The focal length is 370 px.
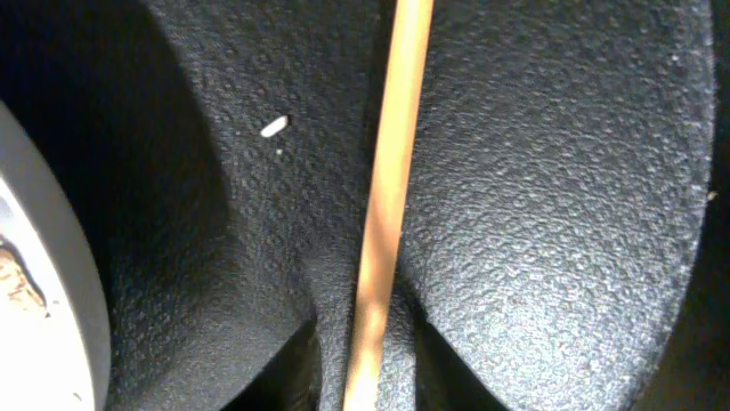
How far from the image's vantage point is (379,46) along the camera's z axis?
0.074 m

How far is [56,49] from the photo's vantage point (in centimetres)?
7.4

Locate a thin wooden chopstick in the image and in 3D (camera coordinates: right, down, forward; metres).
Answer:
(382, 195), at (0.005, -0.002, 0.080)

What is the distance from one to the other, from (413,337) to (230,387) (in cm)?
5.3

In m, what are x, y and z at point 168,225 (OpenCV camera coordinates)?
(-0.045, 0.005, 0.087)

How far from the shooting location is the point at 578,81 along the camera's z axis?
76mm

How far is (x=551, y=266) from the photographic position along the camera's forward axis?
0.090m

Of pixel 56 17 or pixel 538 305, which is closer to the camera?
pixel 56 17

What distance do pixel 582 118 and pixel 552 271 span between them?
0.037 m

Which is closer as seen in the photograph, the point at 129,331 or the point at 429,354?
the point at 429,354

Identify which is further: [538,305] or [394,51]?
[538,305]

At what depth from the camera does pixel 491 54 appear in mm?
74

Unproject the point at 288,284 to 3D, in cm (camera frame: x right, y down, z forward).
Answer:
(-1.8, 2.0, 9.2)

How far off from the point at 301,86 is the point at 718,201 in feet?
0.317

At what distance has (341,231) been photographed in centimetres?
8.7

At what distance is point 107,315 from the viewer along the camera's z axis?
0.294 feet

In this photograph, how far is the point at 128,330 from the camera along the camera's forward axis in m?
0.096

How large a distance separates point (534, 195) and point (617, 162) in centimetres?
1.9
